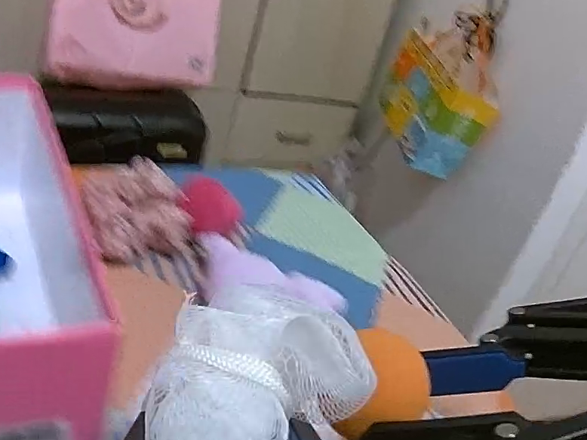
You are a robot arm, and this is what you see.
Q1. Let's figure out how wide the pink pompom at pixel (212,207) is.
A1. about 5.7cm

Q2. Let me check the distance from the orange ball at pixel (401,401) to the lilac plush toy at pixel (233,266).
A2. about 22.5cm

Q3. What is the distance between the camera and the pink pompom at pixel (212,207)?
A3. about 44.9cm

